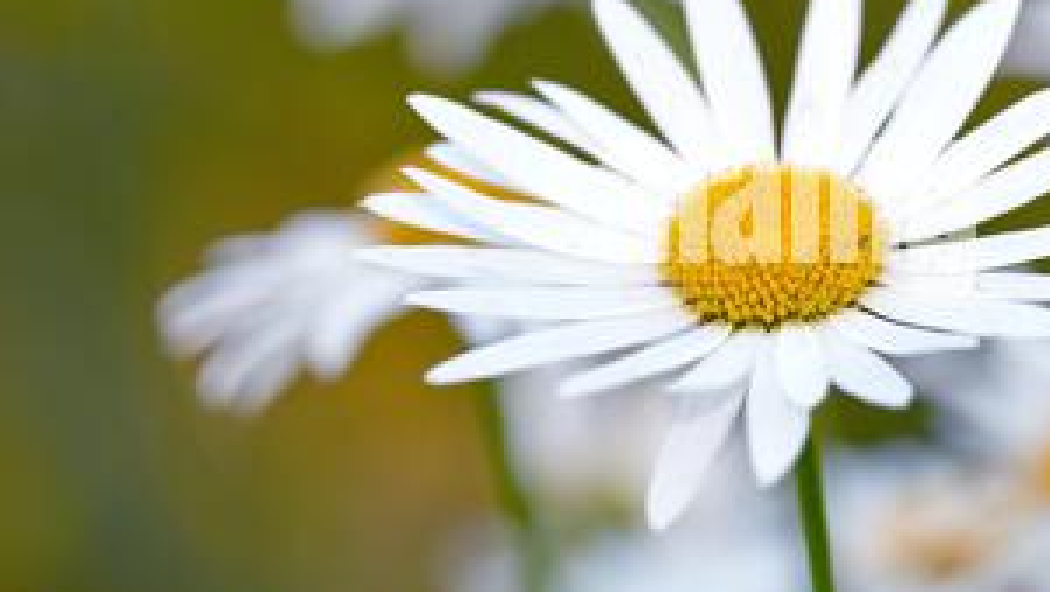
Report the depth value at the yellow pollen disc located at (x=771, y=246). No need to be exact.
30 cm
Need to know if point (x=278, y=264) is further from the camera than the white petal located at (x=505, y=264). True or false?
true
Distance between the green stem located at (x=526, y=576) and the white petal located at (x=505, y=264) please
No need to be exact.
5 cm
